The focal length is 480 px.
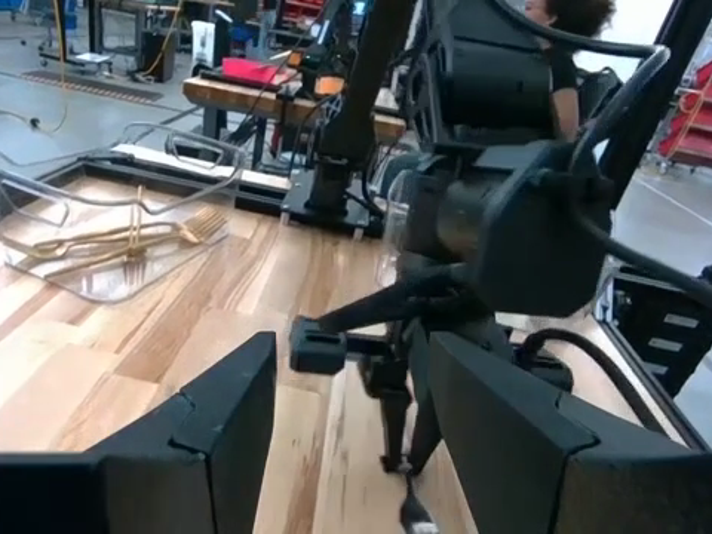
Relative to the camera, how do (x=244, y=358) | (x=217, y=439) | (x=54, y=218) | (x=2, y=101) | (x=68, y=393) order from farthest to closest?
(x=2, y=101) → (x=54, y=218) → (x=68, y=393) → (x=244, y=358) → (x=217, y=439)

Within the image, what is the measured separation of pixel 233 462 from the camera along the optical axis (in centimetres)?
6.7

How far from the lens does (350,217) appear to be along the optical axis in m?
0.704

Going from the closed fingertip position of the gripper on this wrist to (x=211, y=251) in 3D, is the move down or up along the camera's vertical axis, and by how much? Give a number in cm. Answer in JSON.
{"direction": "up", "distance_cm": 3.9}

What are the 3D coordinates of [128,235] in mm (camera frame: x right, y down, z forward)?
(-258, -36, 524)

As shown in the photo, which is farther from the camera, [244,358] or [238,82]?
[238,82]

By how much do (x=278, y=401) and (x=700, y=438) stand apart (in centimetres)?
38.3

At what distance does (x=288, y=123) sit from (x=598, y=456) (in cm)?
167.7

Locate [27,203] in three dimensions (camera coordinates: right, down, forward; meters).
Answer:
(-0.291, -0.056, 0.400)

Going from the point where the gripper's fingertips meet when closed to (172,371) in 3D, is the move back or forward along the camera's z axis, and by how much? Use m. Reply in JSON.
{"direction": "forward", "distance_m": 0.266}

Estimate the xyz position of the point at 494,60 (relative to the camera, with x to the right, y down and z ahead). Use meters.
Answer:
(0.075, -0.113, 0.269)

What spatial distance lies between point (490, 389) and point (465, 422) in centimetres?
1.3

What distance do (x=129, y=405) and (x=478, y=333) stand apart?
0.253m

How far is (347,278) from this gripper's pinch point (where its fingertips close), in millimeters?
473

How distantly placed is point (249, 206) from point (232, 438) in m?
0.664

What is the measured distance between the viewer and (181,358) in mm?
392

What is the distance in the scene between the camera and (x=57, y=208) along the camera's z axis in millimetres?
389

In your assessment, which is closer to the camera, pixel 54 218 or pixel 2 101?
pixel 54 218

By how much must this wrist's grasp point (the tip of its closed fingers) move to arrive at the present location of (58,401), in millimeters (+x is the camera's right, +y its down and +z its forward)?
(-212, 76, 212)

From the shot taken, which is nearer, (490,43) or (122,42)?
(490,43)

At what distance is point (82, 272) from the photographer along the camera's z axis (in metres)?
0.467

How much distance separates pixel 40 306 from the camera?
16.00 inches

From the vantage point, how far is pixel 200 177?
2.349 feet

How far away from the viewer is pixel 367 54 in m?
0.534

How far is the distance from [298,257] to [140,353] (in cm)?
25.8

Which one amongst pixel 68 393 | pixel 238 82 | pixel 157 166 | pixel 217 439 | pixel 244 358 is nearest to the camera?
pixel 217 439

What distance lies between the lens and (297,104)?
5.249 ft
